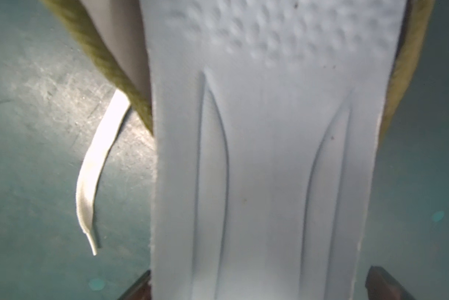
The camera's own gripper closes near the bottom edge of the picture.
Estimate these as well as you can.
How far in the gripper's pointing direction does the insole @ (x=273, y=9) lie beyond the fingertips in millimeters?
7 millimeters
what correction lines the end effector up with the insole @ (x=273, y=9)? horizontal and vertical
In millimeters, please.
4 millimeters to the right, then 88 millimeters up
